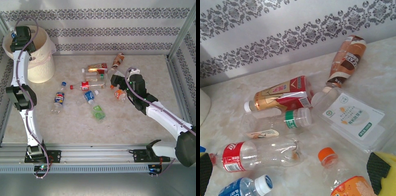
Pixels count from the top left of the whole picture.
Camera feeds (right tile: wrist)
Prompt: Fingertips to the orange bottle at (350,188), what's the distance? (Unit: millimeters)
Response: 170 mm

